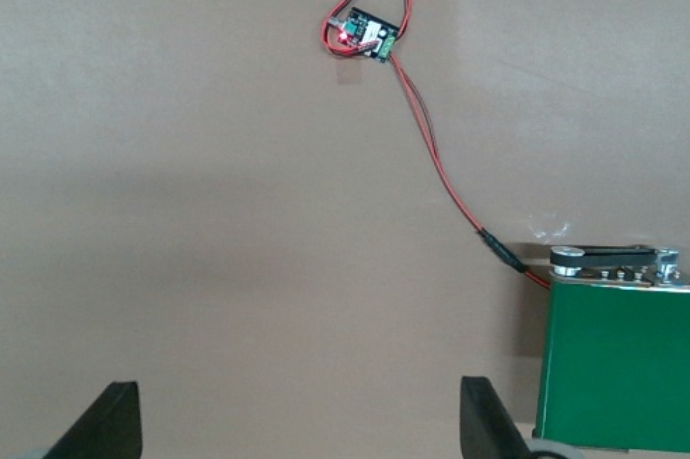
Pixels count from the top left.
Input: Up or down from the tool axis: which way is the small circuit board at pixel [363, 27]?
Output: Up
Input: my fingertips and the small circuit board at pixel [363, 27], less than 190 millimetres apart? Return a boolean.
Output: False
